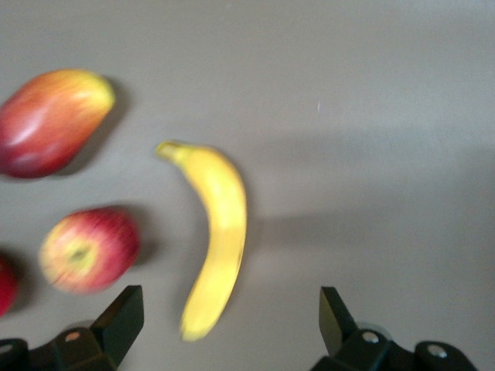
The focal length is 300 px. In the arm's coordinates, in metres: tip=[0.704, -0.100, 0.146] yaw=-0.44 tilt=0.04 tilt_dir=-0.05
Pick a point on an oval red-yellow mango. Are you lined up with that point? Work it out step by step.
Oval red-yellow mango: pixel (50, 120)
Spot straight below the gripper: (234, 249)
Gap right in the image ≈ -0.143 m
Gap up in the image ≈ 0.114 m
Image right, in the arm's axes = (cos(yaw), sin(yaw)) = (cos(-0.44), sin(-0.44)) = (0.905, -0.426)
Image up, in the arm's axes = (-sin(yaw), cos(yaw)) = (0.426, 0.905)
Move = gap right × image right + gap up × image up = -0.143 × (0.905, -0.426) + 0.114 × (0.426, 0.905) = (-0.081, 0.164) m
Goal = tip + move = (0.704, -0.100) + (-0.081, 0.164) = (0.623, 0.064) m
Length of the move = √((-0.081)² + 0.164²) = 0.183 m
Lined up (within 0.02 m)? 0.183 ≥ 0.02, so no
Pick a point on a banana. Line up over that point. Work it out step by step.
Banana: pixel (218, 232)
Spot straight below the gripper: (234, 249)
Gap right in the image ≈ -0.014 m
Gap up in the image ≈ 0.016 m
Image right, in the arm's axes = (cos(yaw), sin(yaw)) = (cos(-0.44), sin(-0.44)) = (0.905, -0.426)
Image up, in the arm's axes = (-sin(yaw), cos(yaw)) = (0.426, 0.905)
Move = gap right × image right + gap up × image up = -0.014 × (0.905, -0.426) + 0.016 × (0.426, 0.905) = (-0.006, 0.020) m
Goal = tip + move = (0.704, -0.100) + (-0.006, 0.020) = (0.698, -0.080) m
Length of the move = √((-0.006)² + 0.020²) = 0.021 m
Already lined up (within 0.02 m)? 0.021 ≥ 0.02, so no
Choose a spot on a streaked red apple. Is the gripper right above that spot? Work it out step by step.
Streaked red apple: pixel (90, 250)
Spot straight below the gripper: (234, 249)
Gap right in the image ≈ -0.114 m
Gap up in the image ≈ 0.010 m
Image right, in the arm's axes = (cos(yaw), sin(yaw)) = (cos(-0.44), sin(-0.44)) = (0.905, -0.426)
Image up, in the arm's axes = (-sin(yaw), cos(yaw)) = (0.426, 0.905)
Move = gap right × image right + gap up × image up = -0.114 × (0.905, -0.426) + 0.010 × (0.426, 0.905) = (-0.099, 0.058) m
Goal = tip + move = (0.704, -0.100) + (-0.099, 0.058) = (0.605, -0.042) m
Length of the move = √((-0.099)² + 0.058²) = 0.115 m
Lined up (within 0.02 m)? 0.115 ≥ 0.02, so no
